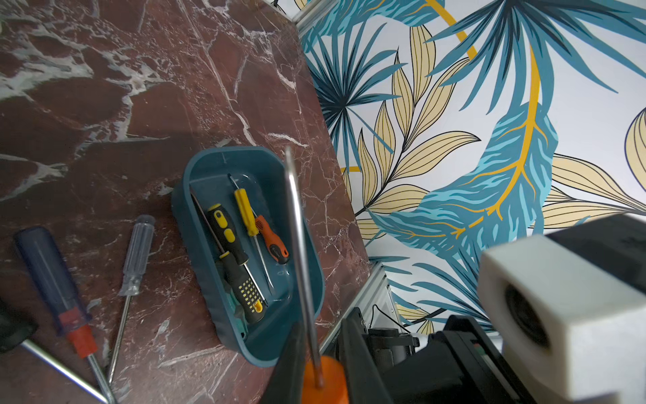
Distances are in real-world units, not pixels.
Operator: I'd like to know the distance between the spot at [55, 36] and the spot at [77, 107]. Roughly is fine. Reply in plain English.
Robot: A string stretched from the spot at [55, 36] to the spot at [77, 107] would measure 7 cm.
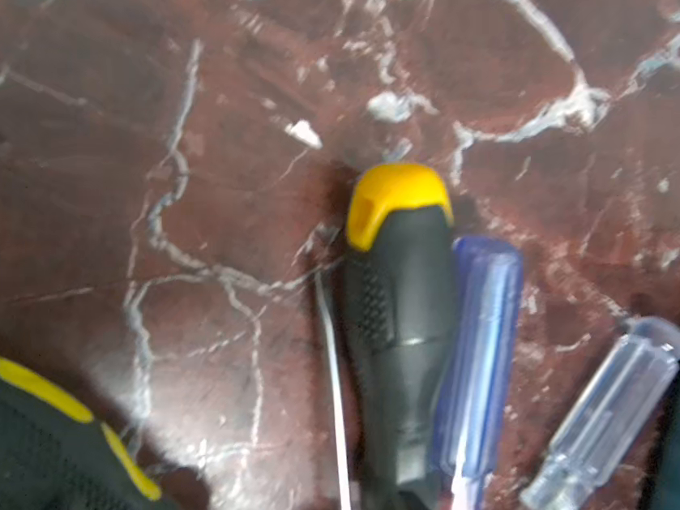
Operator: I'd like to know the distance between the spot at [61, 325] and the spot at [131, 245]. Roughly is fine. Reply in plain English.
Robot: A string stretched from the spot at [61, 325] to the spot at [131, 245] would measure 2 cm.
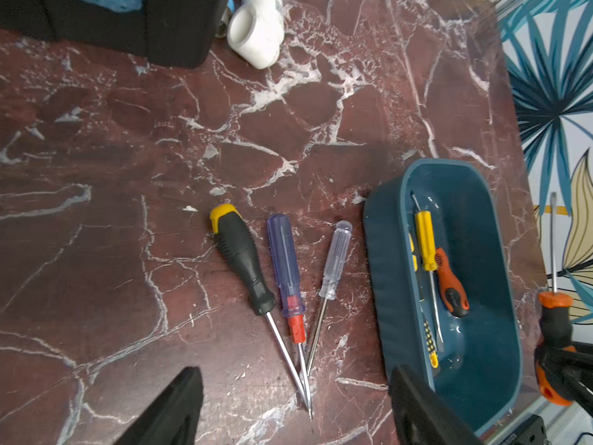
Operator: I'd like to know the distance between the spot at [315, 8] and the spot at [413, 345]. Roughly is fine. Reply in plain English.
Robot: A string stretched from the spot at [315, 8] to the spot at [413, 345] would measure 35 cm.
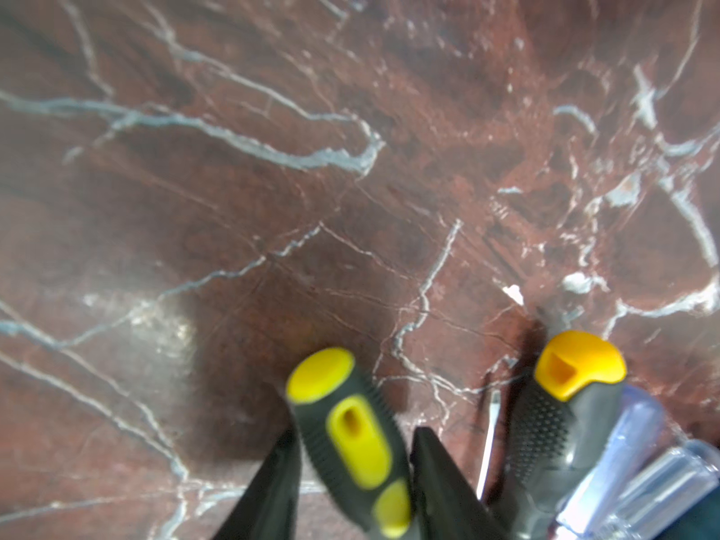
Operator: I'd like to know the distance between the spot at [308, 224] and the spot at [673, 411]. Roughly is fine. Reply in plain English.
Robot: A string stretched from the spot at [308, 224] to the spot at [673, 411] would measure 19 cm.
